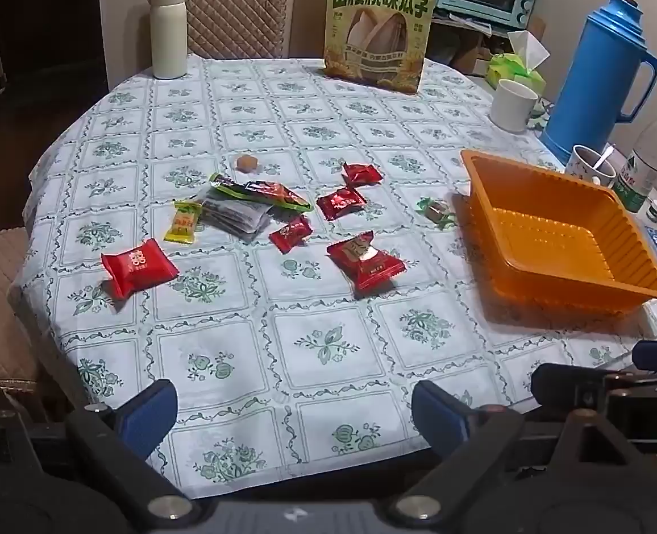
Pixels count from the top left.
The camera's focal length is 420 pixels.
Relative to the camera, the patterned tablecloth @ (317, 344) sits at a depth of 0.36 meters.
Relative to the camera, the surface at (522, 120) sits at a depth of 0.73 meters.
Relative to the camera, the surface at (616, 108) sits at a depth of 0.61 meters.
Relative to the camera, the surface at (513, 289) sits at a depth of 0.42 meters.
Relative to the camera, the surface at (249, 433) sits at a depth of 0.30 meters.
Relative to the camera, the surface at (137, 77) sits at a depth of 0.70 meters.
